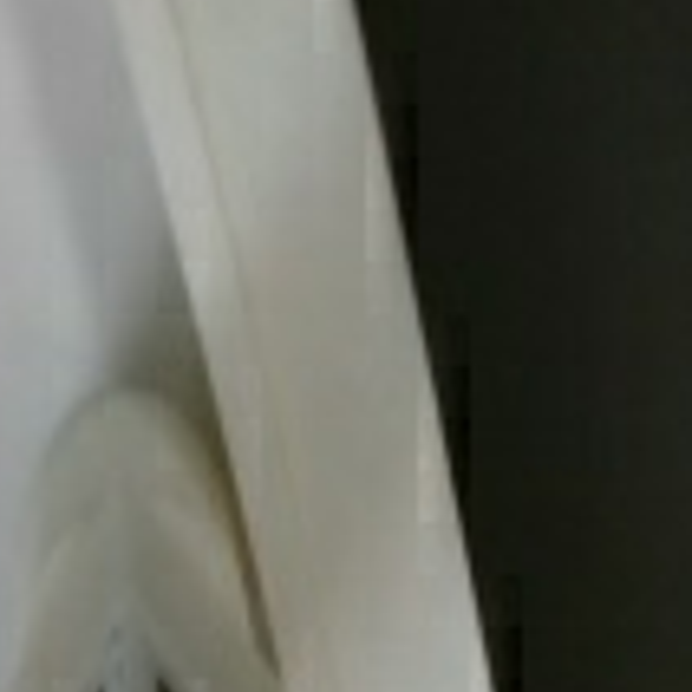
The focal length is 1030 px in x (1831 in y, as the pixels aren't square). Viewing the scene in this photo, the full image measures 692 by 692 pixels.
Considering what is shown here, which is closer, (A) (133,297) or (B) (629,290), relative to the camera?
(A) (133,297)

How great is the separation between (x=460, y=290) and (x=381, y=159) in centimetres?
4.1

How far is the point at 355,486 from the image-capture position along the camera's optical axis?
13.7cm

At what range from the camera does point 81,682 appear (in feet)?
0.319

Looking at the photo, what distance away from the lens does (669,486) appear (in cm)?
18.1

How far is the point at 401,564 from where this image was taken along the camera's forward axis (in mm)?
140

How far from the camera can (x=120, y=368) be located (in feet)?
0.506

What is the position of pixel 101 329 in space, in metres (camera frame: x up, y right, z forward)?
(0.001, -0.037, 0.152)

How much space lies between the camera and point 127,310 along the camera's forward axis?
15.3cm

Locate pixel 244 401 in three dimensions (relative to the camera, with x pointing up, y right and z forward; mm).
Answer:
(-4, -13, 132)

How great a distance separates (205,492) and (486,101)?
55mm

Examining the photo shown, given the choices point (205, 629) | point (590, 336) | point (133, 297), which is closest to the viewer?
point (205, 629)

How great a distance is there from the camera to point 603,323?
17.3 cm

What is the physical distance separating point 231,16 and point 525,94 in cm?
5.8

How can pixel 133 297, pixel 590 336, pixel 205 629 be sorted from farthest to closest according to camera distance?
pixel 590 336
pixel 133 297
pixel 205 629

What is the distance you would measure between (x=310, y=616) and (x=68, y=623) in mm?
42

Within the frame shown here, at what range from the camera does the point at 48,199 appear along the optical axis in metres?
0.148

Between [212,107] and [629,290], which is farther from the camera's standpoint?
[629,290]

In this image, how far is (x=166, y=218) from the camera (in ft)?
0.498

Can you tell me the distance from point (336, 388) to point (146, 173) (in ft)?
0.121

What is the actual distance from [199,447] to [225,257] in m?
0.032

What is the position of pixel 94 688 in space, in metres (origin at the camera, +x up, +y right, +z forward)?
(-0.018, -0.024, 0.096)

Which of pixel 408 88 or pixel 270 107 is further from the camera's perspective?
pixel 408 88
